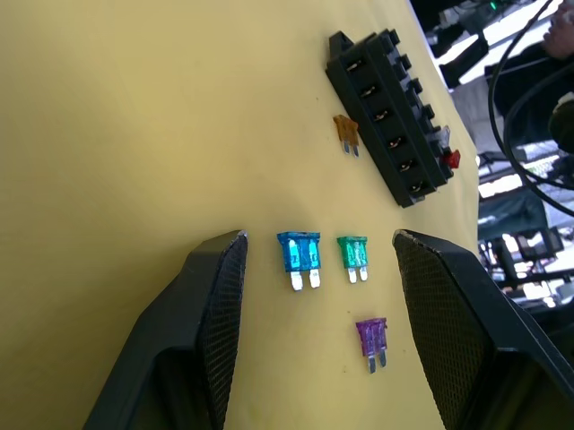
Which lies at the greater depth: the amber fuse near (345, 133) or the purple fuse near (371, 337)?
The more distant is the amber fuse.
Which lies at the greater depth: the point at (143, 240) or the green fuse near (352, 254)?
The more distant is the green fuse near (352, 254).
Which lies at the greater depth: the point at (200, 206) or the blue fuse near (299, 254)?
The more distant is the blue fuse near (299, 254).
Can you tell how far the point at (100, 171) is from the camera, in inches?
It's about 2.8 inches away.
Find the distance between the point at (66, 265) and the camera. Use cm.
Depth: 6.3 centimetres.
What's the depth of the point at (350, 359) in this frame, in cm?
Depth: 11.9 centimetres.
